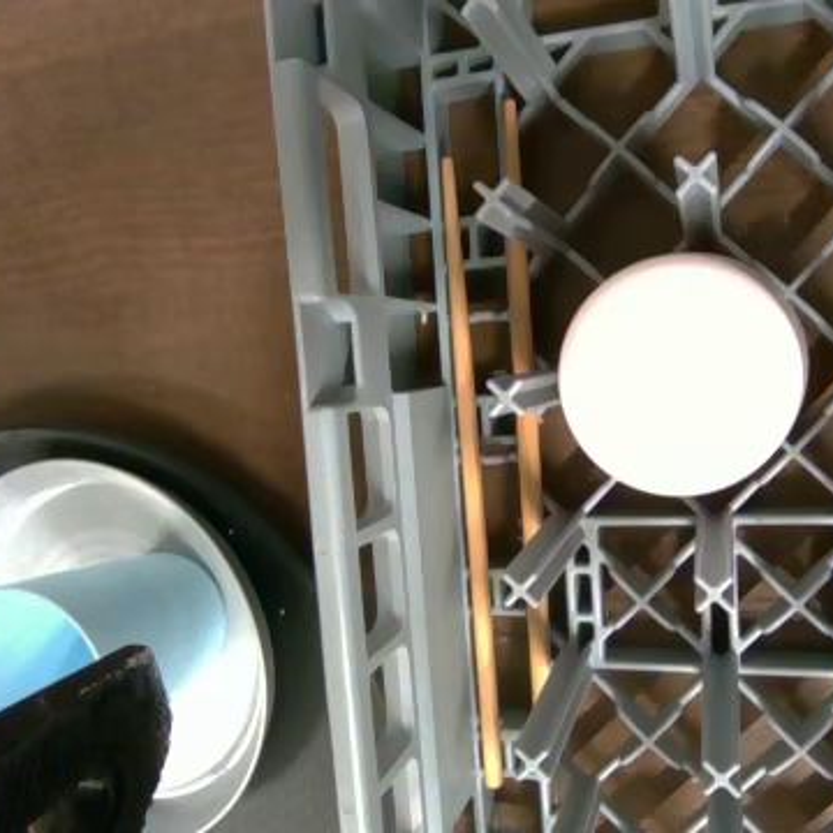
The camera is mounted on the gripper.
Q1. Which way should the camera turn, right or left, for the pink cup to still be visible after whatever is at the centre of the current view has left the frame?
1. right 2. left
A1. 1

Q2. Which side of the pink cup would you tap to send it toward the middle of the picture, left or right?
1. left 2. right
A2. 2

